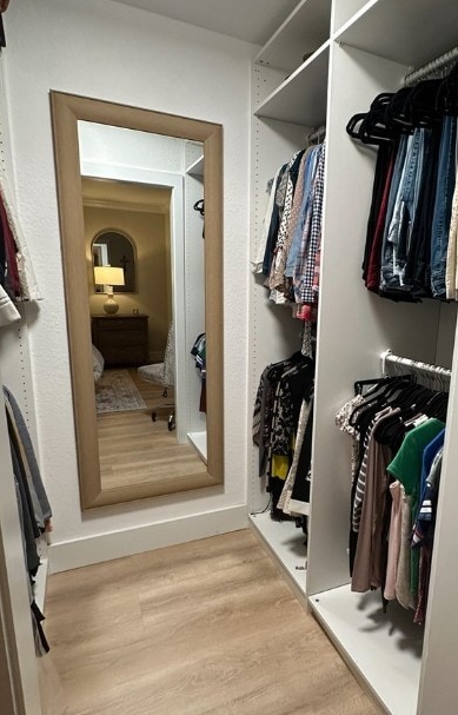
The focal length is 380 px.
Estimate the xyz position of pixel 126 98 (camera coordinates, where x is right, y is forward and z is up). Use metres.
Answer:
(-0.44, 1.73, 1.12)

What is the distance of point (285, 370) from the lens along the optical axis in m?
1.95

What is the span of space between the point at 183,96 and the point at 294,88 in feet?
1.70

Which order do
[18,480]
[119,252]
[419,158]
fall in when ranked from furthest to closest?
[119,252]
[18,480]
[419,158]

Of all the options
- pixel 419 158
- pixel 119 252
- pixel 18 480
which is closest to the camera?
pixel 419 158

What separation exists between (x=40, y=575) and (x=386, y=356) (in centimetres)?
181

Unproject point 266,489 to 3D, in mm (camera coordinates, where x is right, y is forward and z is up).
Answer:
(220, 2152, -754)

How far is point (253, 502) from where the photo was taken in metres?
2.19

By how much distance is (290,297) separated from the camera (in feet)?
5.73

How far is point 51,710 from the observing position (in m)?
1.25

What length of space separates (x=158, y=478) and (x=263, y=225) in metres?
1.43

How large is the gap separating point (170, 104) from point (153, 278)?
782 millimetres

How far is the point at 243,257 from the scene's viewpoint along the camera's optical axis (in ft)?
6.59

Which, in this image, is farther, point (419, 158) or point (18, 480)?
point (18, 480)

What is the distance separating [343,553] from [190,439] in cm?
98

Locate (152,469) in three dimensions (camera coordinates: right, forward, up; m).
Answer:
(-0.40, 2.05, -0.60)

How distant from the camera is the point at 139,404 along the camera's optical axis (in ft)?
6.82

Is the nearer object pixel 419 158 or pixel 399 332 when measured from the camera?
pixel 419 158

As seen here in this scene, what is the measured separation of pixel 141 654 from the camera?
56.6 inches

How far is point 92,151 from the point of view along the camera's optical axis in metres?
1.74

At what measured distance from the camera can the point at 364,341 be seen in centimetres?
149

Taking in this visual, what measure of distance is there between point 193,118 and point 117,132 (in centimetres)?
36

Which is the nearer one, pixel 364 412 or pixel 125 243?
pixel 364 412
